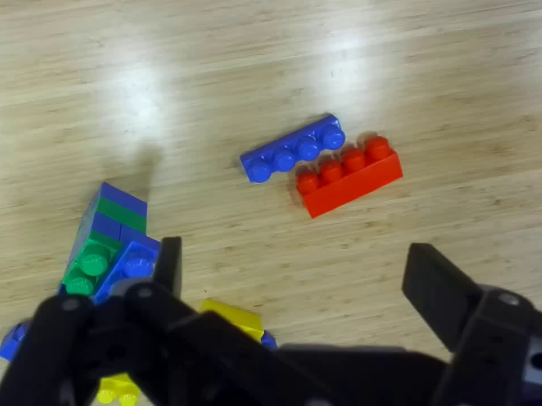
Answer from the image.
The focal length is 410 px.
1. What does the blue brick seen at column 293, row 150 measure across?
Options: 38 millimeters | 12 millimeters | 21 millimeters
38 millimeters
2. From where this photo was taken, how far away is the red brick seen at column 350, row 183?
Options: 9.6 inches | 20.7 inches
20.7 inches
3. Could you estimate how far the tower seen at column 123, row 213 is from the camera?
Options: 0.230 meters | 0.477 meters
0.477 meters
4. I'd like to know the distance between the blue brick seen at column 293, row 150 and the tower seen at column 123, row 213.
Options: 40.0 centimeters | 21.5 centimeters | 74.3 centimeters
21.5 centimeters
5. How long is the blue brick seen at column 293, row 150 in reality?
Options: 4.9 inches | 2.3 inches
4.9 inches
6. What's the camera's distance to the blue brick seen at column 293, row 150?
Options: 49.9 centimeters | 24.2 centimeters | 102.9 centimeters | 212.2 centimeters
49.9 centimeters
